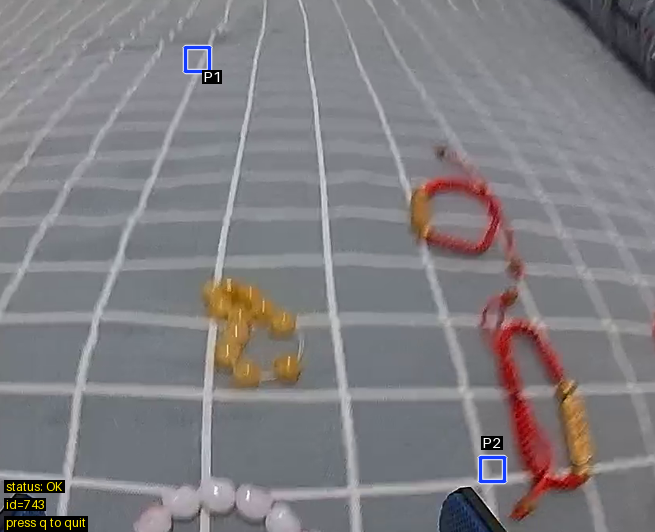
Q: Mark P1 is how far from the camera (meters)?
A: 0.437 m
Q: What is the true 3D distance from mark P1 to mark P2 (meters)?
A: 0.431 m
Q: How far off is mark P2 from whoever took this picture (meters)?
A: 0.164 m
